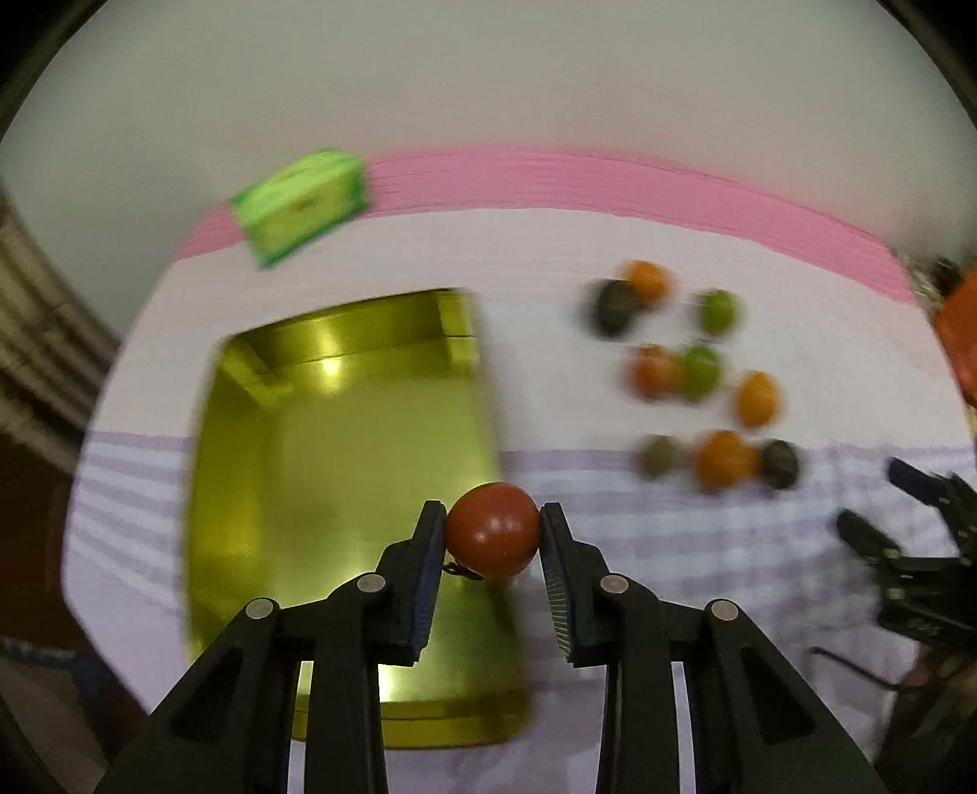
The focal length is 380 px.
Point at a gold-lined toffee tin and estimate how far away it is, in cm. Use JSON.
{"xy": [342, 428], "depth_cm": 22.4}
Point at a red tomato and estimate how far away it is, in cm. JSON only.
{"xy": [492, 528], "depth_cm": 10.5}
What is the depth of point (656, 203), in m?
0.340
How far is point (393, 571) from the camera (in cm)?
8.4
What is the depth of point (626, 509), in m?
0.198
